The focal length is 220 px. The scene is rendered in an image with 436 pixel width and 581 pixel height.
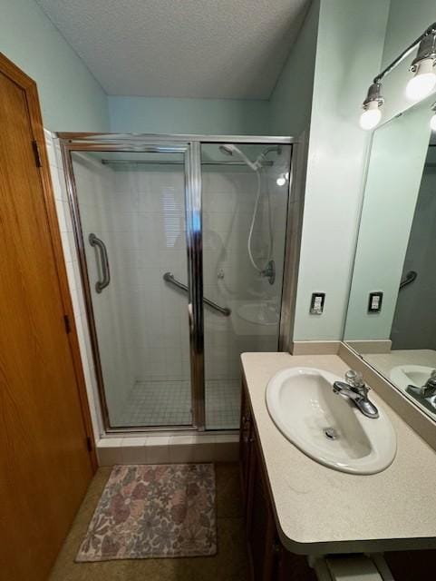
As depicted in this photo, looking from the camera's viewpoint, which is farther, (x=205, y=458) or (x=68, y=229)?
(x=205, y=458)

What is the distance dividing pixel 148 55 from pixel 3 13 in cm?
68

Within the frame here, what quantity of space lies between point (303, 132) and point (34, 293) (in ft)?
4.81

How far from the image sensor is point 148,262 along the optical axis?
2.02 m

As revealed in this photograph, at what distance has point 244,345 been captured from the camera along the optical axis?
6.79ft

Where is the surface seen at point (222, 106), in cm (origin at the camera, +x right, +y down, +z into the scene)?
(4, -146, 178)

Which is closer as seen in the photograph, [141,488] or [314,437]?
[314,437]

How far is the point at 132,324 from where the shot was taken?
2.10 meters

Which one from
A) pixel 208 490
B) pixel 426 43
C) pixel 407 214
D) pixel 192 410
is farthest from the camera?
pixel 192 410

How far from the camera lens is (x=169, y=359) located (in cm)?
220

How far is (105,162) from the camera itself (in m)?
1.61

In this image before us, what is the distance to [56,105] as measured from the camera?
1165 mm

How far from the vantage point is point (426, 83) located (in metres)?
0.71

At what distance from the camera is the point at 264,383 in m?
1.03

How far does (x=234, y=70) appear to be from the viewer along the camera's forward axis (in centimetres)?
143

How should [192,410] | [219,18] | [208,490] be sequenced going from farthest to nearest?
[192,410] → [208,490] → [219,18]

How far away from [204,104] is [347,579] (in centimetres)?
250

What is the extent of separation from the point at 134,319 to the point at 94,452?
1018 mm

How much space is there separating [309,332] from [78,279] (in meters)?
1.37

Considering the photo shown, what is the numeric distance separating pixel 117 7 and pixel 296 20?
2.74 ft

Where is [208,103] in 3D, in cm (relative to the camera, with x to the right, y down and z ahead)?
(-8, -147, 177)

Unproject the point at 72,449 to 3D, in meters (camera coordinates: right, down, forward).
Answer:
(-0.80, 0.88, 1.23)

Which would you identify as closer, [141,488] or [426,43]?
[426,43]
